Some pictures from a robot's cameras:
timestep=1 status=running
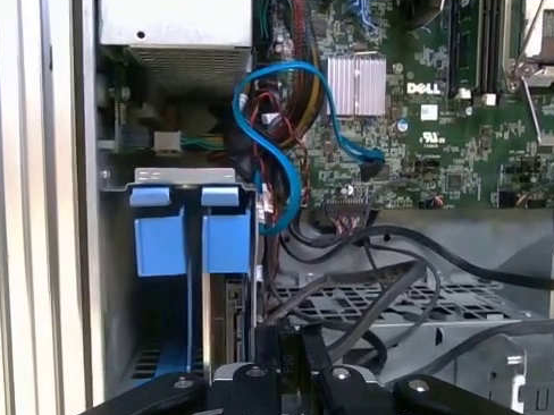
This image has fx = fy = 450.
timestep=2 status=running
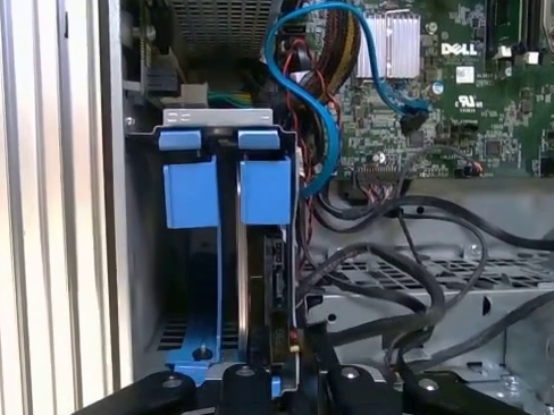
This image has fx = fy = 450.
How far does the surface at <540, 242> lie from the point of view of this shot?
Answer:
About 30.5 cm
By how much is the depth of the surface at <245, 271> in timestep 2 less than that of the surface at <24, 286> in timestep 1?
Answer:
14.3 cm
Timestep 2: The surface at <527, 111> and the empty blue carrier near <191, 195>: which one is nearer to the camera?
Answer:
The empty blue carrier near <191, 195>
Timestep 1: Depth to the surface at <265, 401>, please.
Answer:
About 9.4 cm
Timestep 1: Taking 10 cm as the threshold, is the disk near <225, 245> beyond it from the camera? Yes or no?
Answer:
Yes
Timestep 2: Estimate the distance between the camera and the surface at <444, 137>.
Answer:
About 33.3 cm
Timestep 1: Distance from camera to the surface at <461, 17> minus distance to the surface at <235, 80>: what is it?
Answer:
About 7.5 cm
